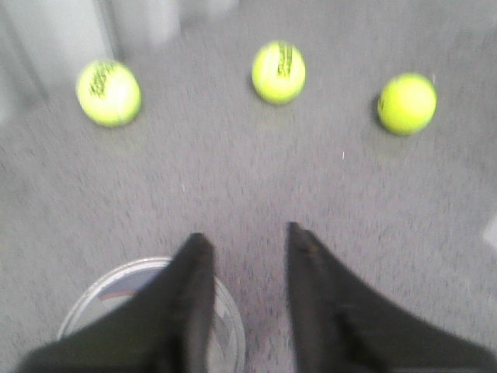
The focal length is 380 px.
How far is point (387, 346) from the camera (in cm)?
6.1
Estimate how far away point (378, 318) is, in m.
0.071
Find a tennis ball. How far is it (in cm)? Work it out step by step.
Position in the image: (278, 67)
Edge pixels: (278, 41), (278, 103)
Size in the image = 103 - 41 = 62 px
Physical size ~ 7.7 cm
Depth = focal length * physical size / size in the image = 380 * 7.7 / 62 = 47.2 cm
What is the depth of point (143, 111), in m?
0.482
